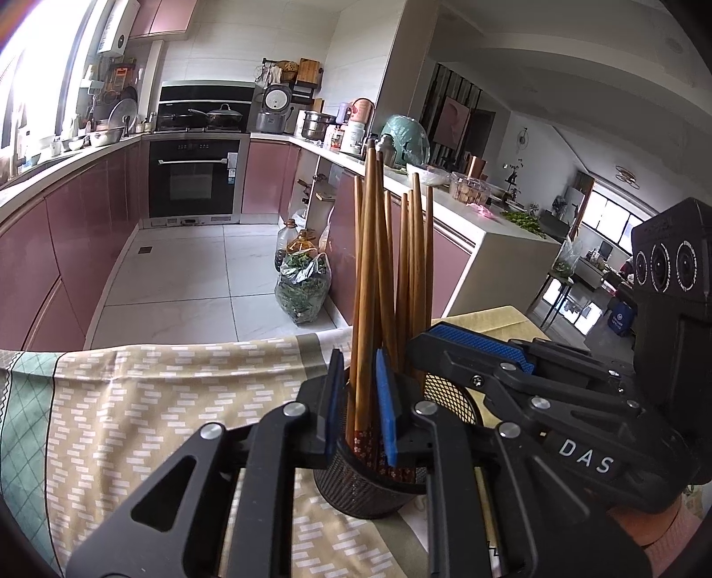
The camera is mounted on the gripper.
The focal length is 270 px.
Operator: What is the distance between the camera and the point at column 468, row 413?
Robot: 14.5 cm.
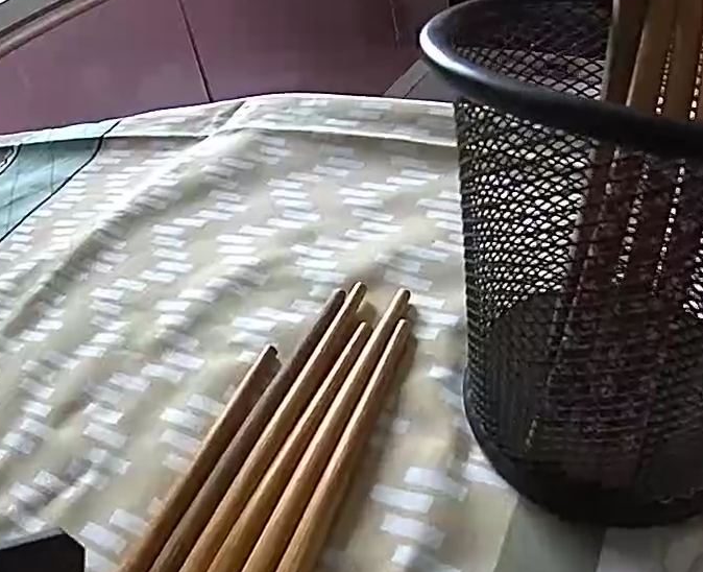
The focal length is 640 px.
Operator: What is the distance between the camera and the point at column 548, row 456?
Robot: 13.5 cm.
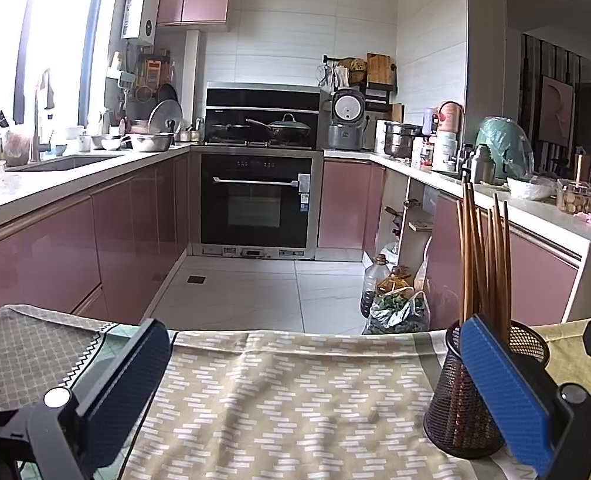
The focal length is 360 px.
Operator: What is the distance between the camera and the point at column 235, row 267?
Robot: 242.0 cm.
